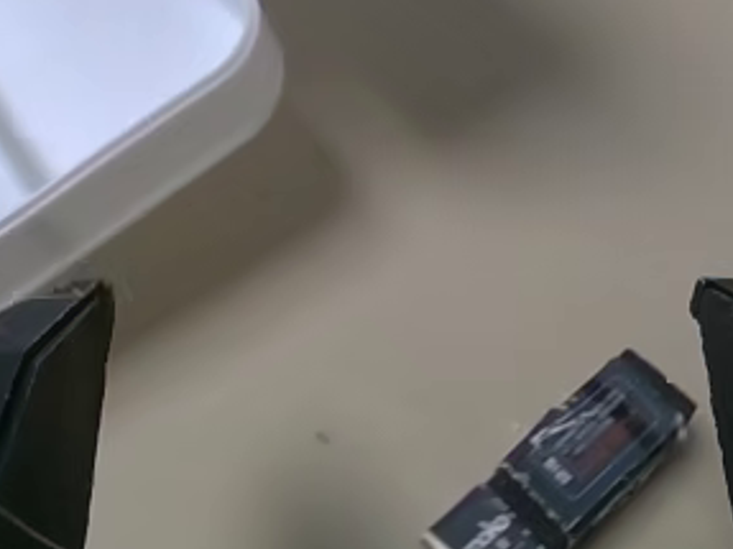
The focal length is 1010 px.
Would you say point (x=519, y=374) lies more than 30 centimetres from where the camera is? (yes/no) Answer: No.
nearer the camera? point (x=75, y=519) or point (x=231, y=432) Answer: Point (x=75, y=519).
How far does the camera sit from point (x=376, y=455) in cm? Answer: Roughly 16.2 centimetres.
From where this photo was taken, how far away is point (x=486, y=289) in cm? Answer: Roughly 17.5 centimetres.
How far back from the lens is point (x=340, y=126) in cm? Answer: Roughly 19.6 centimetres.
